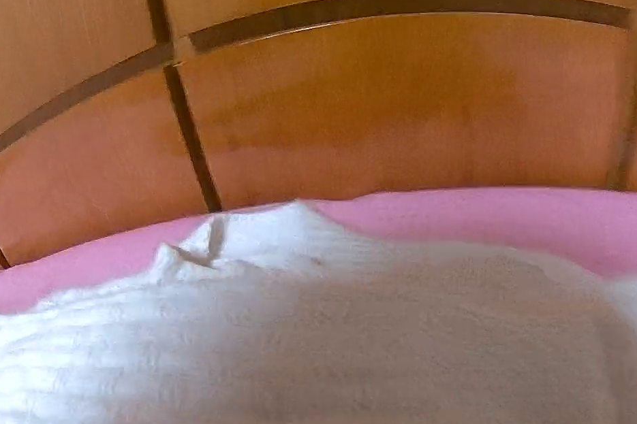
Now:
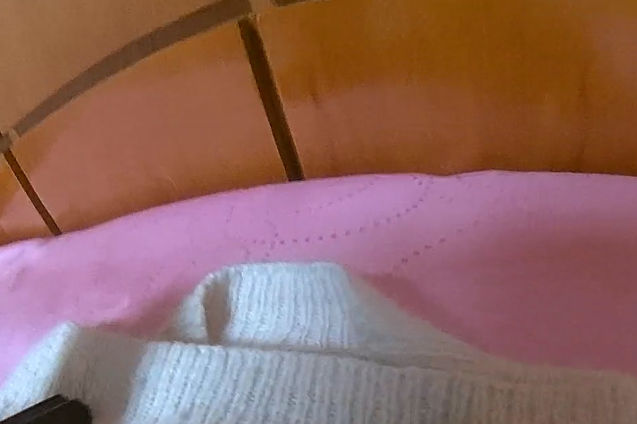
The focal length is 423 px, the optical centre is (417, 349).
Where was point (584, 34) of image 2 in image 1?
[469, 60]
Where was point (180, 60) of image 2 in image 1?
[114, 103]
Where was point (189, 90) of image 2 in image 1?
[122, 130]
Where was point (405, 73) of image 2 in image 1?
[308, 108]
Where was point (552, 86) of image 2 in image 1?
[441, 110]
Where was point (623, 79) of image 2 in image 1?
[508, 98]
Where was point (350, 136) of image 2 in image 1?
[262, 169]
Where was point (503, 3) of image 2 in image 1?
[393, 38]
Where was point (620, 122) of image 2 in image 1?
[508, 139]
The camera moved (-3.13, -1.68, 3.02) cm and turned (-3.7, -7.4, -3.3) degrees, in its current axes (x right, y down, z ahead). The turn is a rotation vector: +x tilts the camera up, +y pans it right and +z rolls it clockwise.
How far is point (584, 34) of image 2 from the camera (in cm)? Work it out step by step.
Same point in image 1: (469, 60)
Lens distortion: too large to triangulate
Depth ≈ 22.5 cm
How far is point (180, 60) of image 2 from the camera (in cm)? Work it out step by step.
Same point in image 1: (114, 103)
Lens distortion: too large to triangulate
Depth ≈ 25.2 cm
